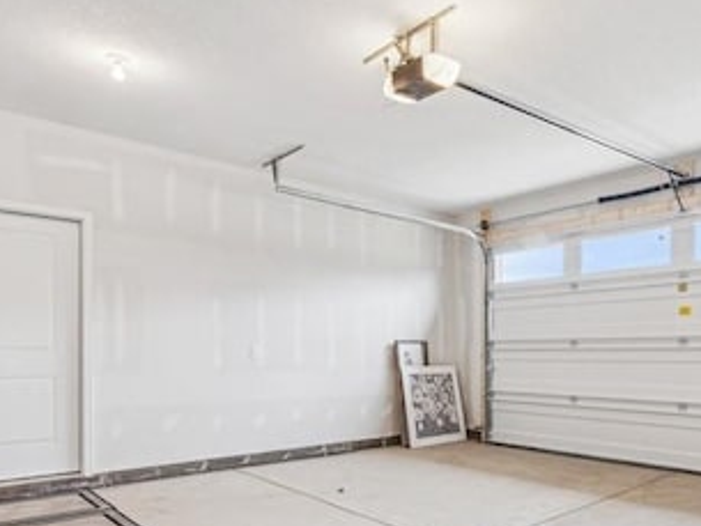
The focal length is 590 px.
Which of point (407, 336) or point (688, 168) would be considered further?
point (407, 336)

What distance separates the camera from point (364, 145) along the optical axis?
5.09 metres

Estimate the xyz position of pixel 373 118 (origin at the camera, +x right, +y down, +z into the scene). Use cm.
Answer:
(22, -101, 451)

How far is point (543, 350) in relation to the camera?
5.97m

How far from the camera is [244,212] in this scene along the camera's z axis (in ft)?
18.8

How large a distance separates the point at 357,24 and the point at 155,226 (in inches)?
108

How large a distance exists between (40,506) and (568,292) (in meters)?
4.81

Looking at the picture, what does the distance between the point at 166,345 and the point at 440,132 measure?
2.84 m

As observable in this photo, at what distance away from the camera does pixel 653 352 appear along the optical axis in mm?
4908

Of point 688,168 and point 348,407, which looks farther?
point 348,407

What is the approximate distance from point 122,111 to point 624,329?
4.47 m

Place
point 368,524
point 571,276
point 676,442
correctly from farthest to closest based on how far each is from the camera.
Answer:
1. point 571,276
2. point 676,442
3. point 368,524

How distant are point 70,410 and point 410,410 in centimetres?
321

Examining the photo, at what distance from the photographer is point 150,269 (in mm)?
5215

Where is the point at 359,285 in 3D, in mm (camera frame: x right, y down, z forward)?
(153, 286, 6431)

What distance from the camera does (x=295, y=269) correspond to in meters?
5.97

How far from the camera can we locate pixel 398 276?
22.3ft

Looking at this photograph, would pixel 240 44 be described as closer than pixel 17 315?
Yes

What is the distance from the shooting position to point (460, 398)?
6.82 m

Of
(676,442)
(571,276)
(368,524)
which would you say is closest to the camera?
(368,524)

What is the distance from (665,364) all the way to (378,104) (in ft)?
10.8

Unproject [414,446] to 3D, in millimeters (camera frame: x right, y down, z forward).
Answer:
(735, 2049, 6244)

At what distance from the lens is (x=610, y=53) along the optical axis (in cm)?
336
